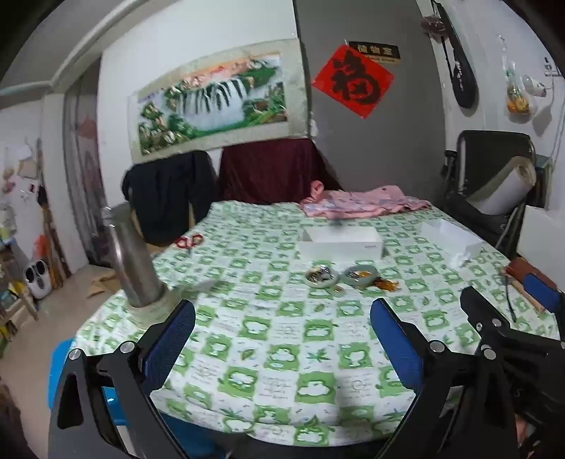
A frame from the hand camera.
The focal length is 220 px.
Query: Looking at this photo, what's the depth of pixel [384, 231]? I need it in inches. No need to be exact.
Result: 24 inches.
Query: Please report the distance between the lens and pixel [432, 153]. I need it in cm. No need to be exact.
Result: 91 centimeters.
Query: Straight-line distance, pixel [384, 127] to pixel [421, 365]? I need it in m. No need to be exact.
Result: 1.16 meters.
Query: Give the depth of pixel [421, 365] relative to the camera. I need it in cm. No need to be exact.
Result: 6 centimeters.
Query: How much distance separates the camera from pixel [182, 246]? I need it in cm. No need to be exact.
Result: 61 centimeters.
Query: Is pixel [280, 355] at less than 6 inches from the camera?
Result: No.
